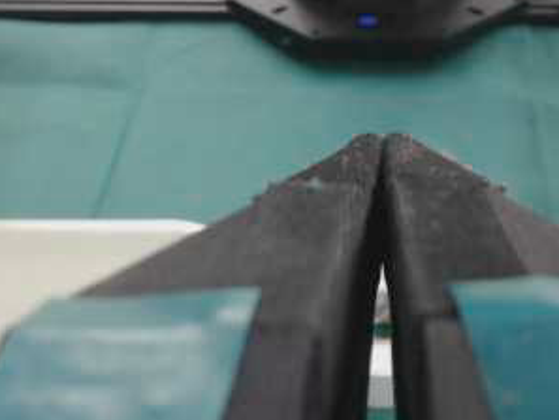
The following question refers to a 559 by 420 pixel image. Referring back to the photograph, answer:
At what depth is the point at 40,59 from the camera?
30.54 inches

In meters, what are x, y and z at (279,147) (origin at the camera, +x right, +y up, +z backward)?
(0.000, 0.036, -0.688)

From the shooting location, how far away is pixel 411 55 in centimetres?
76.5

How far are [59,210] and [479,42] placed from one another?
2.217ft

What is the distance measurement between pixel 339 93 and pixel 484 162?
4.46 inches

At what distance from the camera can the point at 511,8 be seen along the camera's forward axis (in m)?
0.787

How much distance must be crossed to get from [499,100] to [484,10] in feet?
0.285

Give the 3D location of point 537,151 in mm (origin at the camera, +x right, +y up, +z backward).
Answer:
(147, 33, -677)

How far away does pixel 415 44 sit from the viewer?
757mm

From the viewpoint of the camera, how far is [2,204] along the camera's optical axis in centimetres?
13.3

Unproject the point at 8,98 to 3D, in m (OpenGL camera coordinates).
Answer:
(-0.166, 0.068, -0.744)

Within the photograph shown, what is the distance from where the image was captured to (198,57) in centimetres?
77.8

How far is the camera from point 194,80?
752 millimetres

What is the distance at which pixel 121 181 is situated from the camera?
155 mm

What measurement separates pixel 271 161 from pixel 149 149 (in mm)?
71

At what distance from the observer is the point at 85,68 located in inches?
30.26
